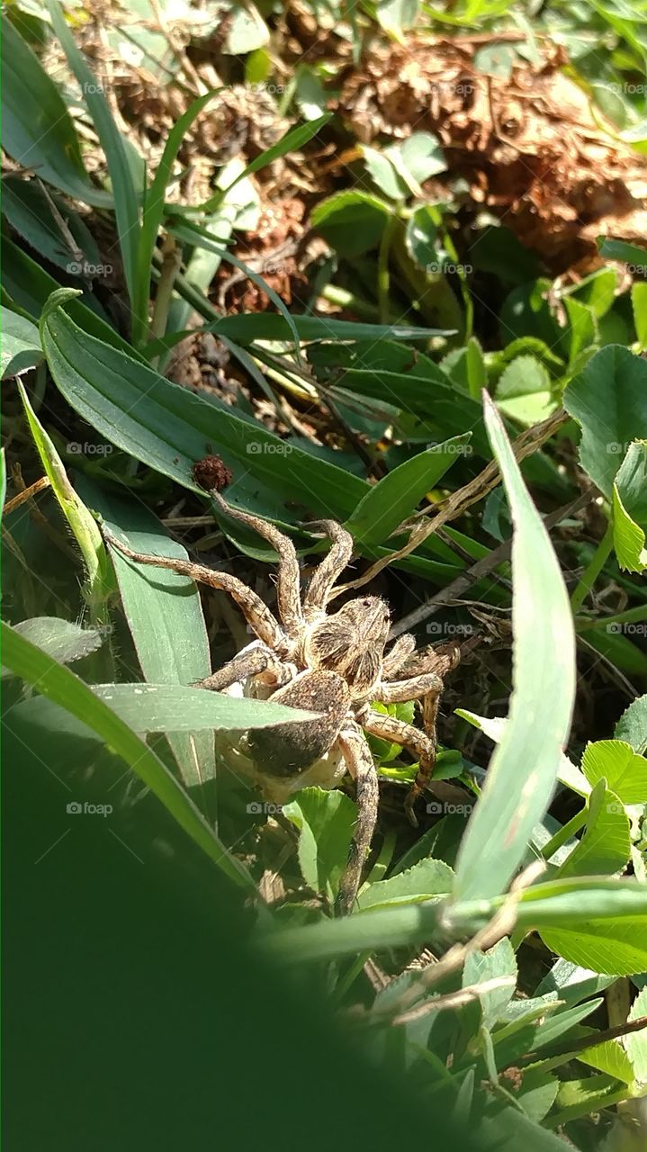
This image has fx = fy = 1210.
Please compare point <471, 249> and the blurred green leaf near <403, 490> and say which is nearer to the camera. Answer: the blurred green leaf near <403, 490>
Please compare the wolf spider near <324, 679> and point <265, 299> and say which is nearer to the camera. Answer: the wolf spider near <324, 679>
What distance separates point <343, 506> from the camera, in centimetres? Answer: 15.1 cm
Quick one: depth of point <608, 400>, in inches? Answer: 5.8 in
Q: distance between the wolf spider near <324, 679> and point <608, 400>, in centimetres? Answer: 4.9 cm
